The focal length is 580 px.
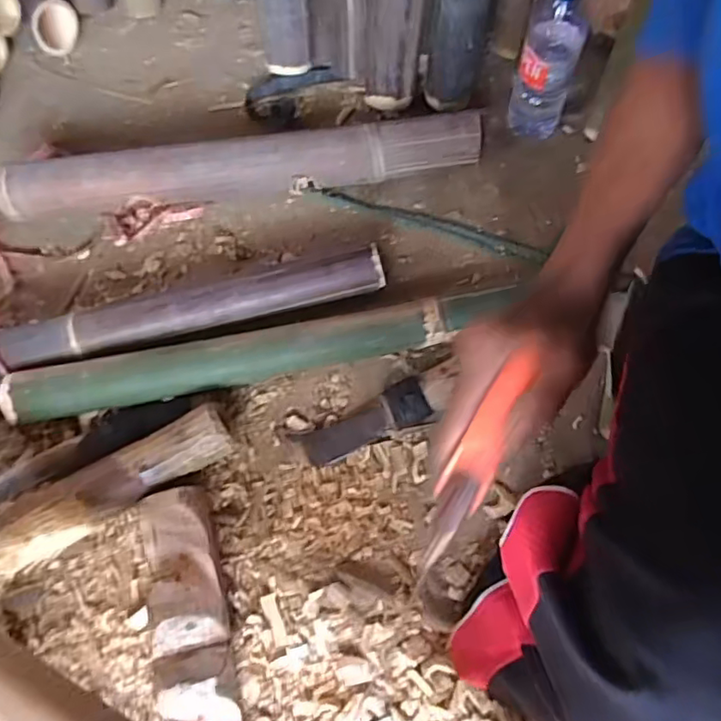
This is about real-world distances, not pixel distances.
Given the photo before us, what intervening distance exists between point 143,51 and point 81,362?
1.790ft

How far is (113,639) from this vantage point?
633 mm

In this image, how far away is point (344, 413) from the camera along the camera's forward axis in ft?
2.275

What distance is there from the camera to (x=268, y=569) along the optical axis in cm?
64.1

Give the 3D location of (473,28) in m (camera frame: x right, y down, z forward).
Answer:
(0.140, -0.409, 0.698)

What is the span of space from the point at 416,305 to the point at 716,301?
353 millimetres

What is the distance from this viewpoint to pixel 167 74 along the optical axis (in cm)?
87.8

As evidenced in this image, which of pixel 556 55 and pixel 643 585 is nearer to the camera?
pixel 643 585

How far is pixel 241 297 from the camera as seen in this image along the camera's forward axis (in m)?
0.696

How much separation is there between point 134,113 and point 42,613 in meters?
0.669

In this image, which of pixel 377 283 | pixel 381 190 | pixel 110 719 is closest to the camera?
pixel 110 719

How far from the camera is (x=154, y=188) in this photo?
0.752 metres

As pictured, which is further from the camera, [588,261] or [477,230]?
[477,230]

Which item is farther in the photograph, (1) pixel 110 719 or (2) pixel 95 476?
(2) pixel 95 476

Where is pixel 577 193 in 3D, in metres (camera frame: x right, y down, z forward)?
(0.297, -0.229, 0.772)

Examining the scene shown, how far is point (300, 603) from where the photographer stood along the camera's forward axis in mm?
626

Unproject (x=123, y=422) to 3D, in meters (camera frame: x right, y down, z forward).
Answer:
(-0.269, 0.070, 0.691)

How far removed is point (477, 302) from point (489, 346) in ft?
1.022

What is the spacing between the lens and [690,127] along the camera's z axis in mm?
368

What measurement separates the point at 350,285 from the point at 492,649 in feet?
1.374

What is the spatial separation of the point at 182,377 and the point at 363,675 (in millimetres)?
366

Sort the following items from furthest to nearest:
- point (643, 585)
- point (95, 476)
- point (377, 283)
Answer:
1. point (377, 283)
2. point (95, 476)
3. point (643, 585)

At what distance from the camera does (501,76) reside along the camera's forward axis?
828 mm
